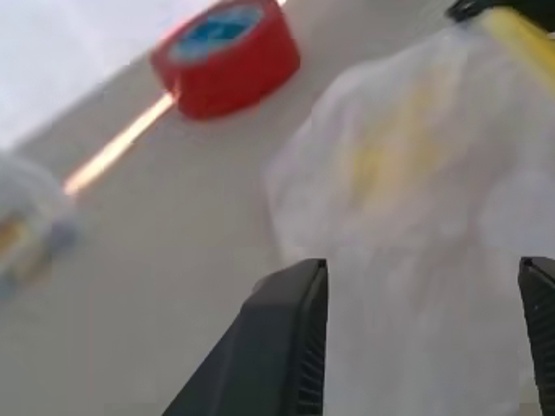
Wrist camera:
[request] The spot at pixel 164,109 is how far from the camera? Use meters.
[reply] Approx. 0.58 m.
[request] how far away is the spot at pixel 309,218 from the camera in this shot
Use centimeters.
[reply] Approx. 35 cm.
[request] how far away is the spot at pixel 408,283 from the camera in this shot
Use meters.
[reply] Approx. 0.28 m.
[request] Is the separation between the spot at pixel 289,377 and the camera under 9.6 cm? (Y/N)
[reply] Y.
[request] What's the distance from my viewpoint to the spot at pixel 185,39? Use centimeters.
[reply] Approx. 54 cm.
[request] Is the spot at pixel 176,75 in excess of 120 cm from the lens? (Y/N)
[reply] N.
